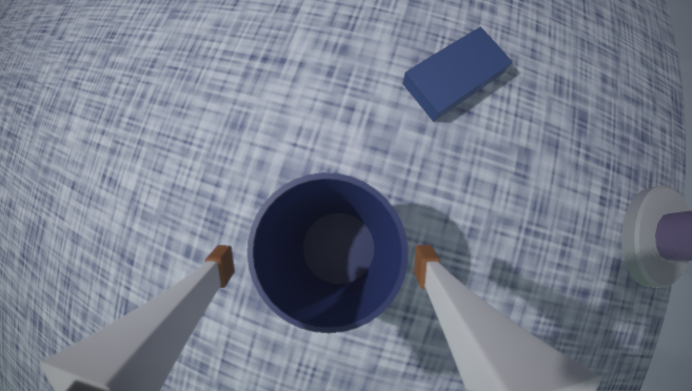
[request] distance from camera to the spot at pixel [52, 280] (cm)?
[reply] about 24.6 cm
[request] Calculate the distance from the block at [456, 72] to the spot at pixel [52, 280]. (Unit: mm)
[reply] about 413 mm
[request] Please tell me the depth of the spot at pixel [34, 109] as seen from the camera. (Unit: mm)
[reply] about 274 mm
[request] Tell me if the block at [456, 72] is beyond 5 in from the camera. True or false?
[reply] true
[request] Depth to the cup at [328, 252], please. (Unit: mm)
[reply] about 230 mm
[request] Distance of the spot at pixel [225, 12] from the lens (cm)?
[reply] about 26.6 cm
